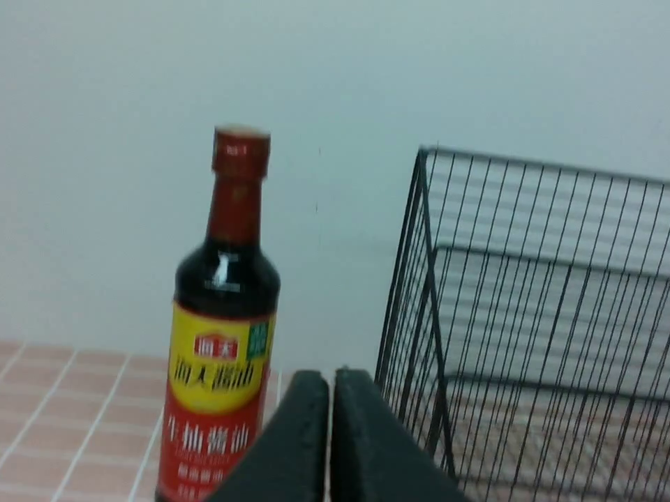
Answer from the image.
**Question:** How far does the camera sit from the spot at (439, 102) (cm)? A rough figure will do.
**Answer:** approximately 55 cm

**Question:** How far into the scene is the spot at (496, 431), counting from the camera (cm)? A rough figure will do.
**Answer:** approximately 57 cm

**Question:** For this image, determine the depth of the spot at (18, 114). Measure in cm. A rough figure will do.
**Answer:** approximately 54 cm

